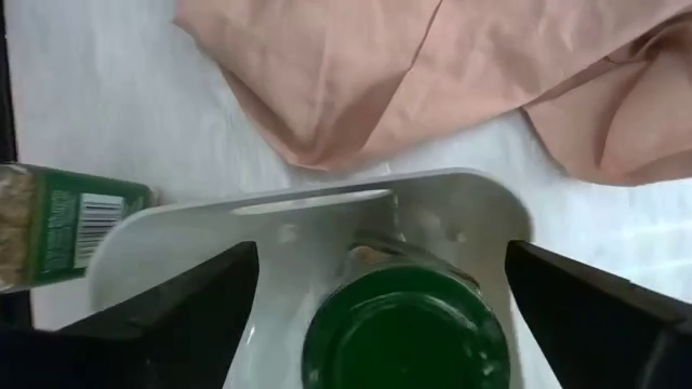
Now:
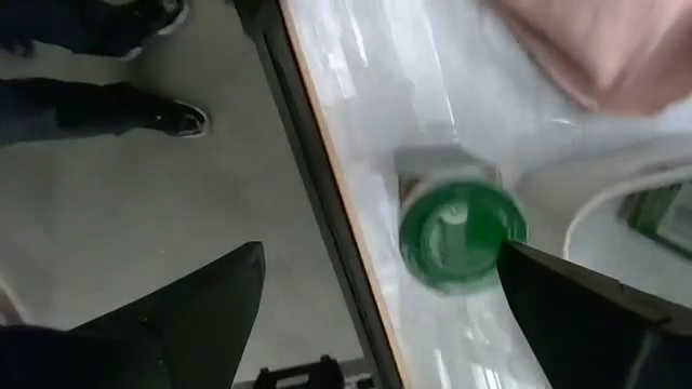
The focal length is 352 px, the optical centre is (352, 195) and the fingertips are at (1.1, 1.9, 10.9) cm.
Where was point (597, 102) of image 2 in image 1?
[296, 155]
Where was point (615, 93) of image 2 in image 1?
[313, 147]
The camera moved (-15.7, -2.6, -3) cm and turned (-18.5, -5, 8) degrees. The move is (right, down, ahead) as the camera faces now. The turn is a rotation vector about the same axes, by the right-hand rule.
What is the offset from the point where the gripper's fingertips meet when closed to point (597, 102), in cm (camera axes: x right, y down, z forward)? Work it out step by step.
Same point in image 1: (296, 155)
Lens distortion: small
Without the rotation = (296, 155) rotated by (18.5, 5, -8) degrees = (310, 40)
Parallax in x = 310 − 597 = -287 px
Pixels from centre = 310 − 352 = -42 px
Depth = (focal length × move right − pixels from centre × move ahead) / parallax = (352 × (-15.7) − (-42) × (-3)) / (-287) = (-5526.4 − 126) / (-287) = -5652.4 / (-287) = 19.7 cm
Right of the camera ≈ 13.9 cm
Down from the camera ≈ -5.3 cm
From the fingertips = (right, down, depth) − fingertips = (13.9, -5.3, 19.7) − (1.1, 1.9, 10.9) = (12.8, -7.2, 8.8) cm
Between the fingers? no
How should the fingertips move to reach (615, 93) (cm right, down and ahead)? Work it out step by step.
Same point in image 1: (313, 147)
Lens distortion: small
Without the rotation = (313, 147) rotated by (18.5, 5, -8) degrees = (326, 27)
Parallax in x = 326 − 615 = -289 px
Pixels from centre = 326 − 352 = -26 px
Depth = (focal length × move right − pixels from centre × move ahead) / parallax = (352 × (-15.7) − (-26) × (-3)) / (-289) = (-5526.4 − 78) / (-289) = -5604.4 / (-289) = 19.4 cm
Right of the camera ≈ 14.7 cm
Down from the camera ≈ -5.7 cm
From the fingertips = (right, down, depth) − fingertips = (14.7, -5.7, 19.4) − (1.1, 1.9, 10.9) = (13.6, -7.6, 8.5) cm
Between the fingers? no
